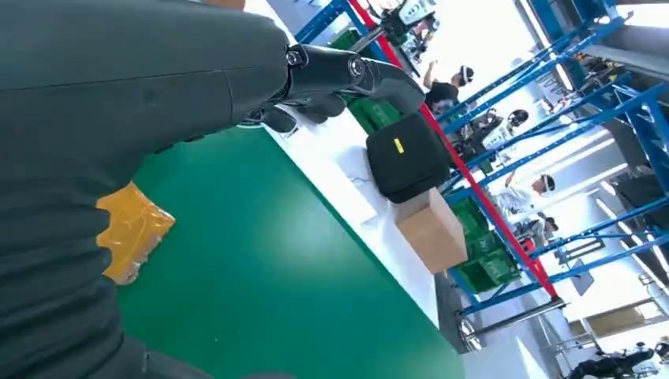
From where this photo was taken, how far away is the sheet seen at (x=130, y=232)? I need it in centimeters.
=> around 33.6 centimeters
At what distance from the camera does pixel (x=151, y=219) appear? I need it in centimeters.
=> around 36.7 centimeters
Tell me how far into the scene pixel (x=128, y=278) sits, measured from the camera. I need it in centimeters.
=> around 33.5 centimeters
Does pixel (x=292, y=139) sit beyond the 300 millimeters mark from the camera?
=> yes
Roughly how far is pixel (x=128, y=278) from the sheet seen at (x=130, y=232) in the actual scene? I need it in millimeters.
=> around 46 millimeters
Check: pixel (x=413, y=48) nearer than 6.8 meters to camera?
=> yes
